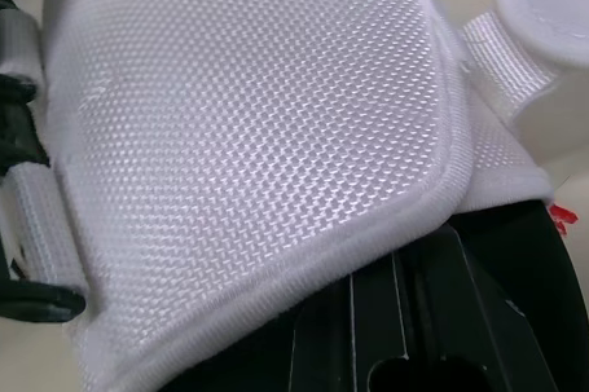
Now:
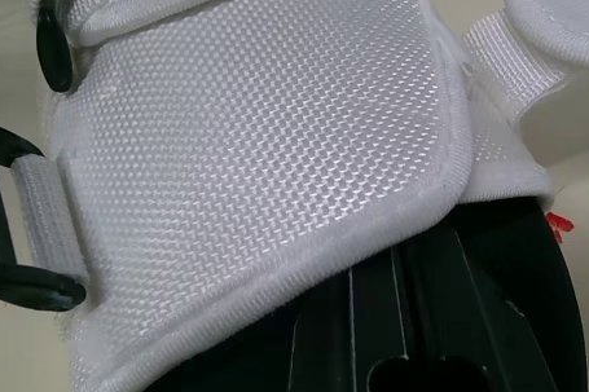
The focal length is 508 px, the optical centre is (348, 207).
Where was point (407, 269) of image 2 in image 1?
on the gripper
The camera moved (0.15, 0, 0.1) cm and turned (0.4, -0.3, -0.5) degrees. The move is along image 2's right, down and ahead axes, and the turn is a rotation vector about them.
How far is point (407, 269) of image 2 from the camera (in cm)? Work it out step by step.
In image 1: it moves with the camera, so can't triangulate
Depth ≈ 6.9 cm
